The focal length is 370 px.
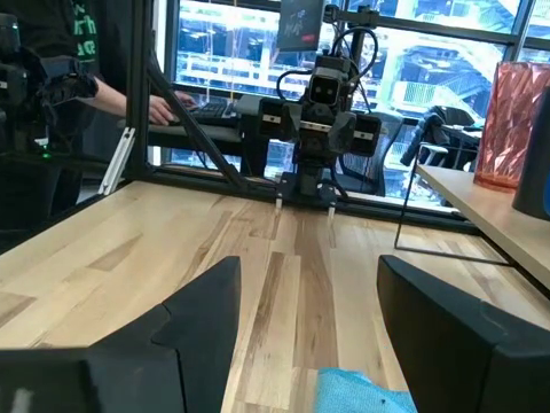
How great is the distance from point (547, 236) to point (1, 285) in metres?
0.54

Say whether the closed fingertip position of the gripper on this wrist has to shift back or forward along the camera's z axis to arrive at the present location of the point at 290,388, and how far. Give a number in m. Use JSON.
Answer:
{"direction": "forward", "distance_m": 0.207}

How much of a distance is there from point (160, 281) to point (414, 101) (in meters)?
3.45

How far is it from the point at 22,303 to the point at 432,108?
360.4 cm

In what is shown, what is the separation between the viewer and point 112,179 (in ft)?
2.31

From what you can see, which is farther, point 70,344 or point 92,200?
point 92,200

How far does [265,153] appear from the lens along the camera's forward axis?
112.8 centimetres

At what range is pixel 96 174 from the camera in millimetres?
798

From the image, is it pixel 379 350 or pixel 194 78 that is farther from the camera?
pixel 194 78

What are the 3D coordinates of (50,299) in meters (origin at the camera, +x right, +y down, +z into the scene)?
(-0.230, 0.096, 0.380)

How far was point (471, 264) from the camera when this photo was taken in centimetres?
61.6

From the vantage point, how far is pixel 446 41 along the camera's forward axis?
324.4 centimetres

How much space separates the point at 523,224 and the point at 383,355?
0.19 m

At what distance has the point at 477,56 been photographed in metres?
3.25

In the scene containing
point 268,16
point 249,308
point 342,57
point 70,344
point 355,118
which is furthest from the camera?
point 268,16

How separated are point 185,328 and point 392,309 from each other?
0.176 ft

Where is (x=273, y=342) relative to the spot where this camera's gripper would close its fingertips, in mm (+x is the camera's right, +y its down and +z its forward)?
(-13, 116, 258)

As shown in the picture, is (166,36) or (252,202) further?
(166,36)

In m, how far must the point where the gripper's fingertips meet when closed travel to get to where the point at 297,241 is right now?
0.50

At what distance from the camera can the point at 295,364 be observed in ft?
1.13

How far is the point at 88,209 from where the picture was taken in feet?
2.00

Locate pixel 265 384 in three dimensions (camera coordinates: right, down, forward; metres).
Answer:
(-0.008, 0.152, 0.316)

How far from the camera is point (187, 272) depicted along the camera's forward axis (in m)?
0.47

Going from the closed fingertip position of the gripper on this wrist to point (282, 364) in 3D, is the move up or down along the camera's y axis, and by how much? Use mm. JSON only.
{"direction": "down", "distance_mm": 127}

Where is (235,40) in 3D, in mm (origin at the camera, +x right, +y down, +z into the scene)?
(-363, -1519, 3401)

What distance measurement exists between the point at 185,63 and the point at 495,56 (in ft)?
9.23

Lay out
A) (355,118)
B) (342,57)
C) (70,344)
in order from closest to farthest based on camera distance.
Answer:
(70,344) → (355,118) → (342,57)
